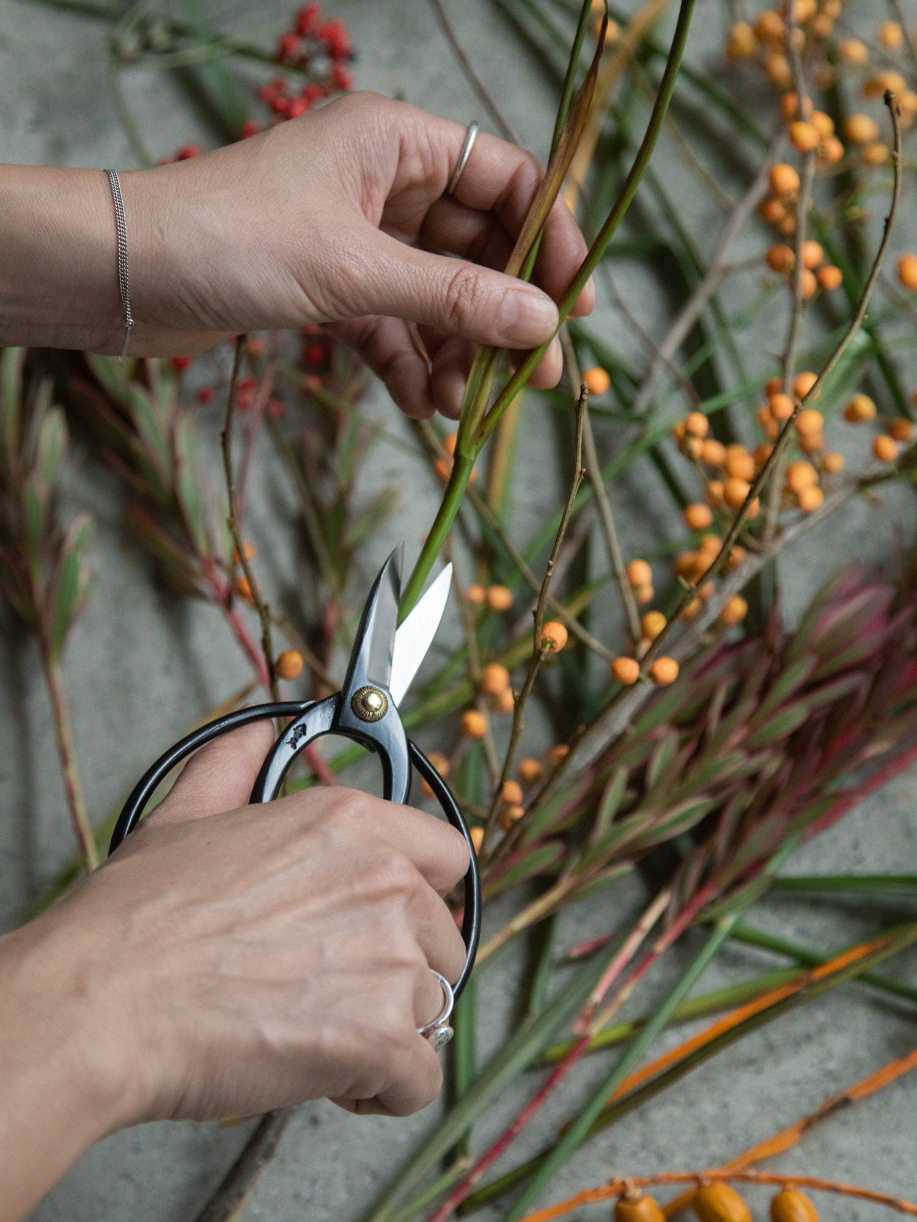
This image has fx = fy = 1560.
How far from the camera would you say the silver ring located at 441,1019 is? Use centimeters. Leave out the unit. 44.9
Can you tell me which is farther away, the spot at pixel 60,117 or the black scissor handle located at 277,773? spot at pixel 60,117
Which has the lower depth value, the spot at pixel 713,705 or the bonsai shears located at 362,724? bonsai shears located at 362,724
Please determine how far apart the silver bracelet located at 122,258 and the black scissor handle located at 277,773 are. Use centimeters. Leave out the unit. 17.5
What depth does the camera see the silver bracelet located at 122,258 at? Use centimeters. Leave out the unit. 50.2
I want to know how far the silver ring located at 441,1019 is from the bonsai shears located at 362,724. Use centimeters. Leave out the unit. 9.0
